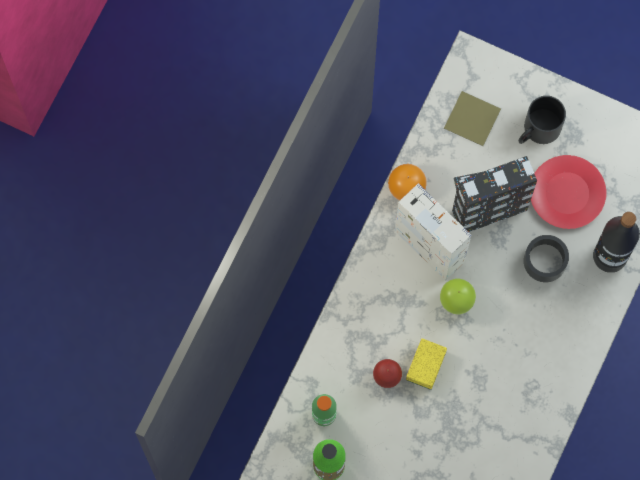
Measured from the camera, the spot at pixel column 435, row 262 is 4.78 m away.
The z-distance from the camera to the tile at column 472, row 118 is 4.93 m.
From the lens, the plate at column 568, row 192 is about 4.88 m away.
